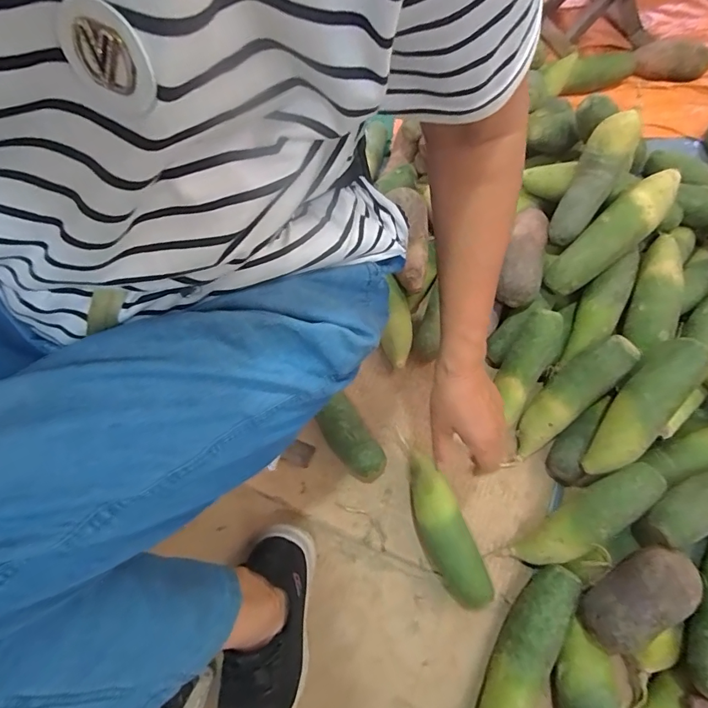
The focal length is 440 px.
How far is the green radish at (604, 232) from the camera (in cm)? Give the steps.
Edge pixels: (555, 293), (677, 171)
True size ≈ 22.4 cm
Size in pixels = √((677 - 555)² + (293 - 171)²) = 173 px
Distance = focal length · true size / size in pixels = 440 · 22.4 / 173 = 57.0 cm
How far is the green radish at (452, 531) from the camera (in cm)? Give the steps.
Edge pixels: (411, 452), (480, 608)
True size ≈ 21.9 cm
Size in pixels = √((480 - 411)² + (608 - 452)²) = 171 px
Distance = focal length · true size / size in pixels = 440 · 21.9 / 171 = 56.4 cm
